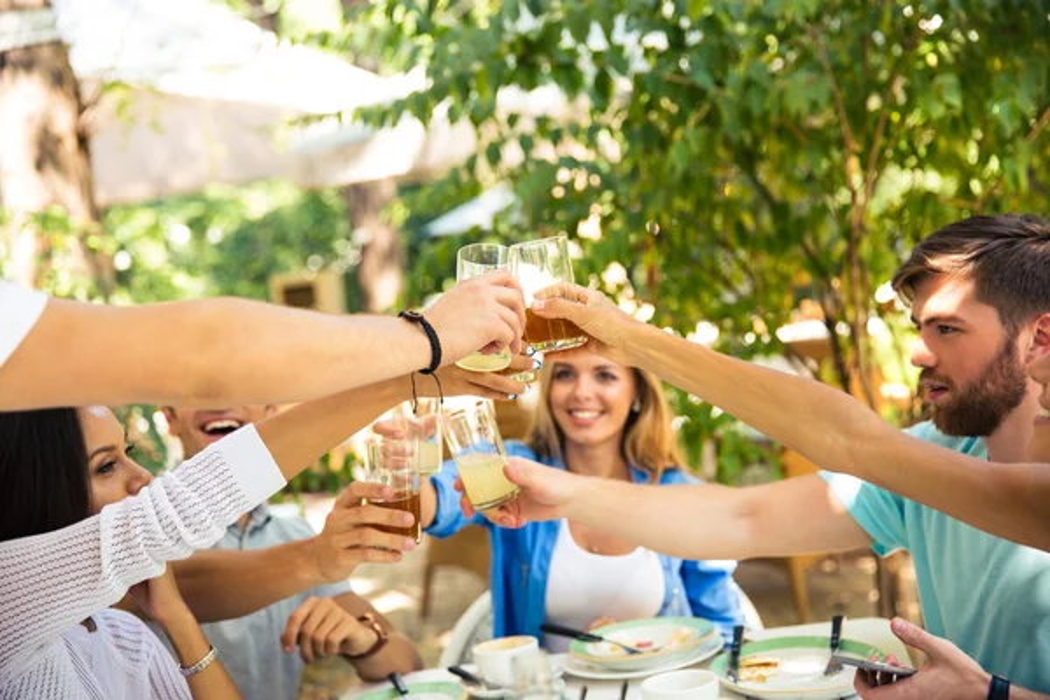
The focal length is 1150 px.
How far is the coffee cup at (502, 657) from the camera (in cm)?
228.5
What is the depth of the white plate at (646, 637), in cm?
251.8
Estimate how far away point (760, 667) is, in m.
2.32
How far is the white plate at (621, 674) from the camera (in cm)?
241.0
